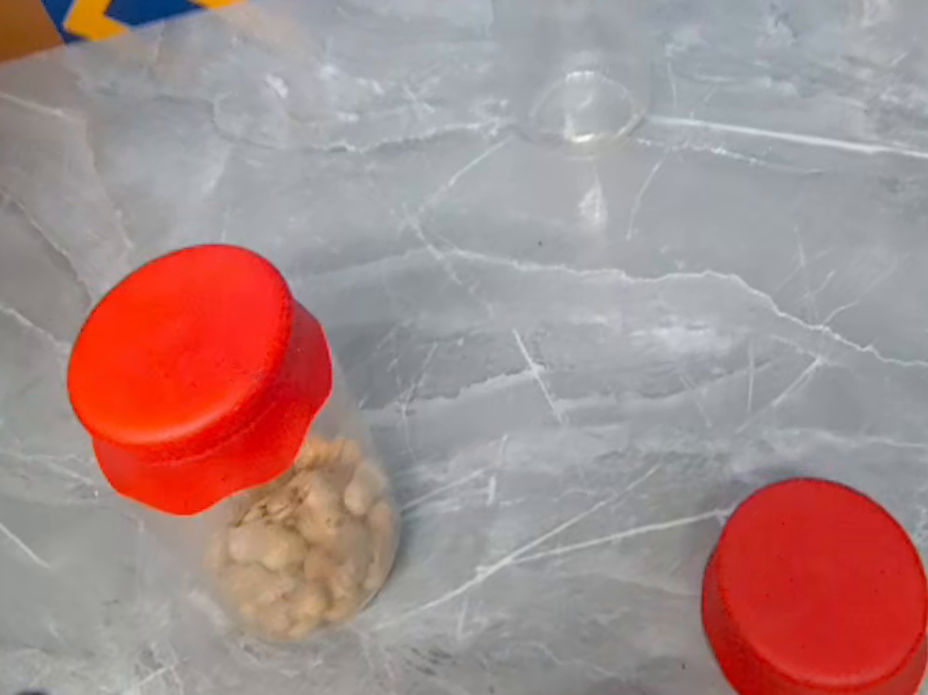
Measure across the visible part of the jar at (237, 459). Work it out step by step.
Real size ~ 13.4 cm
Endpoints: (149, 261), (314, 629)
Size in the image = sqrt((314 - 149)**2 + (629 - 261)**2) = 403 px
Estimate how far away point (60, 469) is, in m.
0.397
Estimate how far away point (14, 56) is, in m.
0.626
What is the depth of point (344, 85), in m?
0.538
